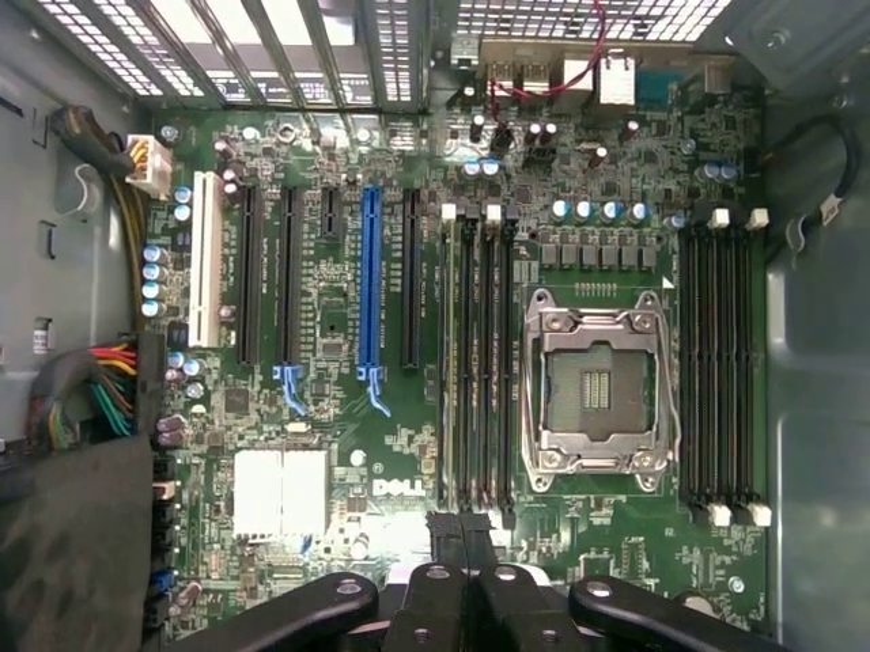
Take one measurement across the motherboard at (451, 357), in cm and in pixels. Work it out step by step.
Real size ≈ 30.6 cm
Opposite edges: (168, 362), (762, 352)
Size in pixels = √((762 − 168)² + (362 − 352)²) = 594 px
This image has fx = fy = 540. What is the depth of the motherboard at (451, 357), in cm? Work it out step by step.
Distance from the camera = focal length × real size ÷ size in pixels = 540 × 30.6 ÷ 594 = 27.8 cm
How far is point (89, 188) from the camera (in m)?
0.229
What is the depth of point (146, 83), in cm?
25.3
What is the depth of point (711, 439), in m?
0.274
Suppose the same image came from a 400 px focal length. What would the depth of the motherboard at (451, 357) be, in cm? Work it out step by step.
Distance from the camera = focal length × real size ÷ size in pixels = 400 × 30.6 ÷ 594 = 20.6 cm
